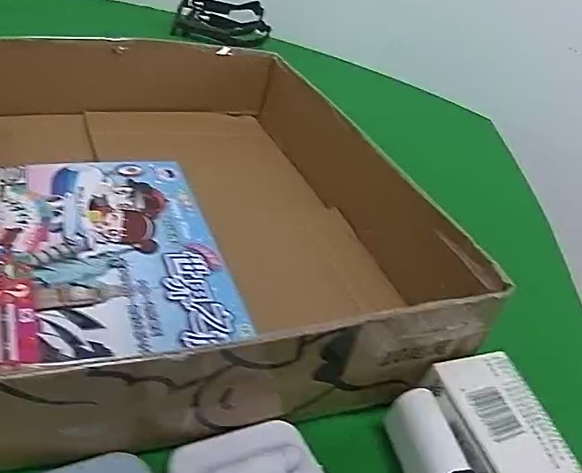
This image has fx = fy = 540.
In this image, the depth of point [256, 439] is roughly twenty-five centimetres.
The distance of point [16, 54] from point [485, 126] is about seventy-seven centimetres.
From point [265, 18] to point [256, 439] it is eighty-six centimetres.
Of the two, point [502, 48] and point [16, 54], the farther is point [502, 48].
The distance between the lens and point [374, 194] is forty-two centimetres.
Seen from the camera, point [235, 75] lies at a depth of fifty-five centimetres.
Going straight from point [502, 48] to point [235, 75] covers sixty-one centimetres.
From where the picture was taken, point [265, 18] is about ninety-five centimetres away.
